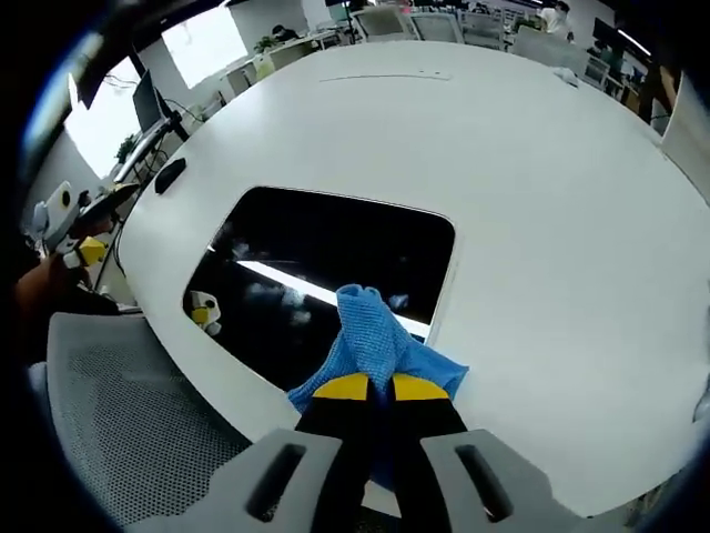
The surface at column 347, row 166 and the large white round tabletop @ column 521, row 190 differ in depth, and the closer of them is the large white round tabletop @ column 521, row 190.
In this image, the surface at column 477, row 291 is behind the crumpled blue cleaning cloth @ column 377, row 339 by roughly 0.040 m.
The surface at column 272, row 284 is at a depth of 0.171 m.
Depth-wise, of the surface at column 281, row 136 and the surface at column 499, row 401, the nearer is the surface at column 499, row 401.
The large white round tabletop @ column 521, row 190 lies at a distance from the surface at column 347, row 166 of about 0.173 m.
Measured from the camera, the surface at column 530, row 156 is 0.190 m away.
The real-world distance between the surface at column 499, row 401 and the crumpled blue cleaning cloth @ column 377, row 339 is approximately 0.091 m.
